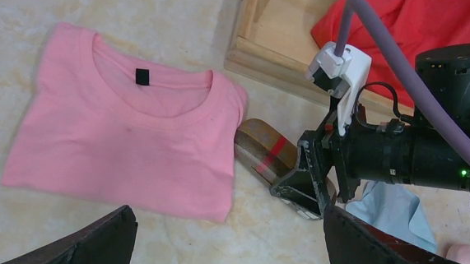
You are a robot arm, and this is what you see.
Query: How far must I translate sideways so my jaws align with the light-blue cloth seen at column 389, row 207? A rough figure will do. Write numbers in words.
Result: right twenty-three centimetres
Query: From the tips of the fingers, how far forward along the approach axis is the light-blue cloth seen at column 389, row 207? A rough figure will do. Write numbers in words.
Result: eighteen centimetres
